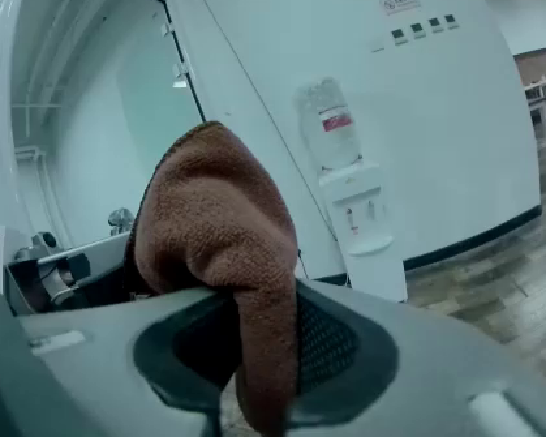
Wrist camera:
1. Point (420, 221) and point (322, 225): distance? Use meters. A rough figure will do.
around 0.63 m
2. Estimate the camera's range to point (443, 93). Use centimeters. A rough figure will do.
around 74 cm
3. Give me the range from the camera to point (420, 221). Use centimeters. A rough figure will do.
around 108 cm
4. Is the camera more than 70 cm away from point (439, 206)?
yes
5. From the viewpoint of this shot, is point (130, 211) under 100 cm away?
no
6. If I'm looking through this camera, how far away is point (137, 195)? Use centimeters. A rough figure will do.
around 168 cm
